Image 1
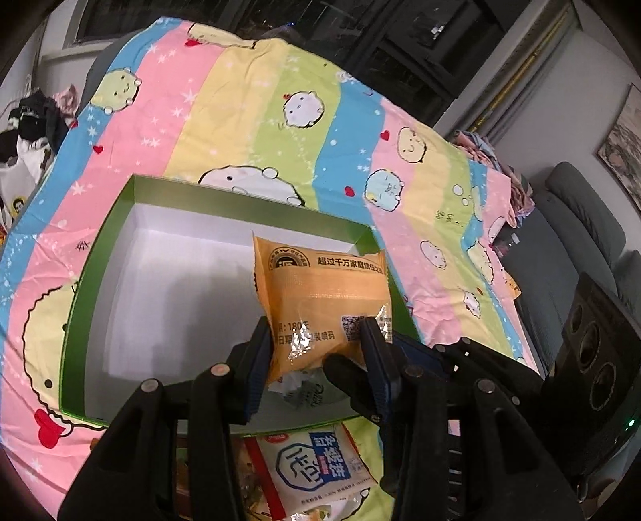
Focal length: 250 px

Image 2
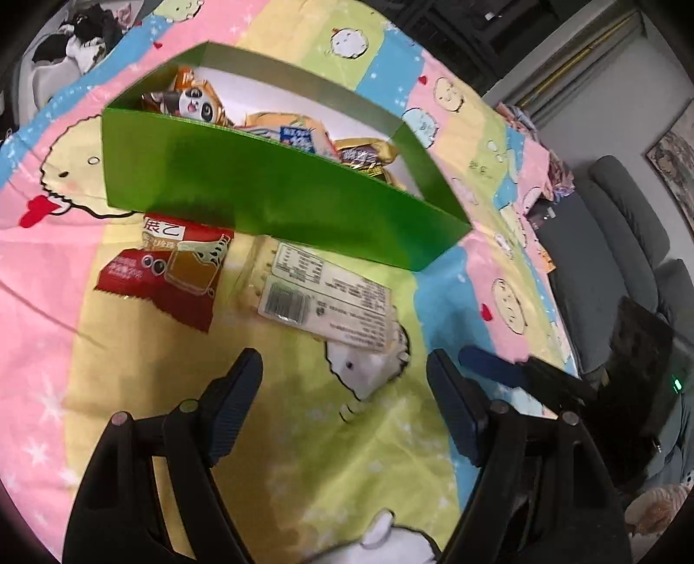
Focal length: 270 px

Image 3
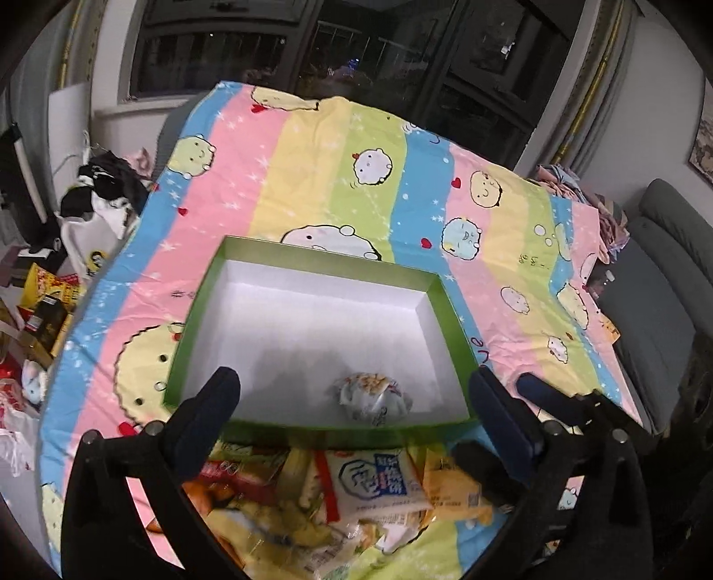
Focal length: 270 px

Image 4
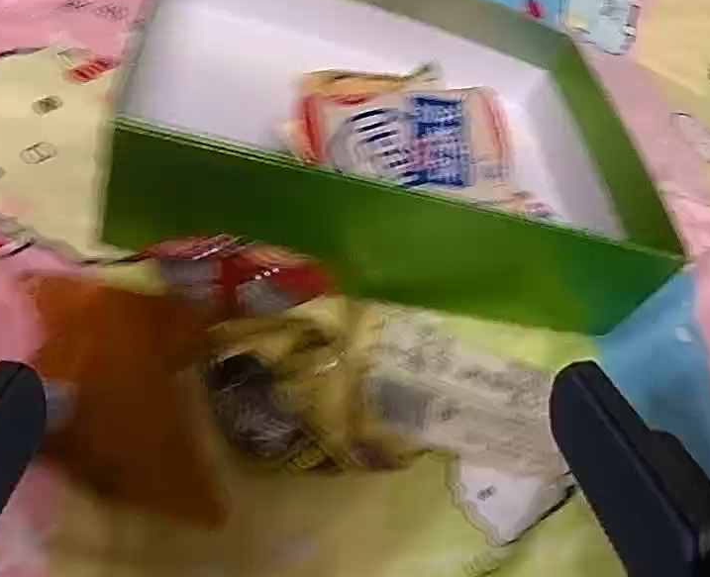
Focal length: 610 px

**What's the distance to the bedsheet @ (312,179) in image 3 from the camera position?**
Around 438 mm.

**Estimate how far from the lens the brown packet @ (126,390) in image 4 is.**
That's 161 mm.

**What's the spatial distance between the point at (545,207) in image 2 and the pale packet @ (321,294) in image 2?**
approx 935 mm

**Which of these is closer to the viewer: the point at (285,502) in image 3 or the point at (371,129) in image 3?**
The point at (285,502) in image 3 is nearer the lens.

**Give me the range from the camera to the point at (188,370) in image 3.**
The depth is 187 mm.

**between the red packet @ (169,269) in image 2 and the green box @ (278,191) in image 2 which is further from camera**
It's the green box.

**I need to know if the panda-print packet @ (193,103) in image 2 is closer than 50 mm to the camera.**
no

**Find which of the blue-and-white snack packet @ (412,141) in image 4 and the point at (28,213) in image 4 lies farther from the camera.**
That's the blue-and-white snack packet @ (412,141) in image 4.

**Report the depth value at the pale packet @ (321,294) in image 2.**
Roughly 160 mm.

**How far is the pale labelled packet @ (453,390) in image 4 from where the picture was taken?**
That's 247 mm.

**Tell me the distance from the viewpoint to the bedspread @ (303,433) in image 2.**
It's about 123 mm away.

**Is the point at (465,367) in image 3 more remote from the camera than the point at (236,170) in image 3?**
no

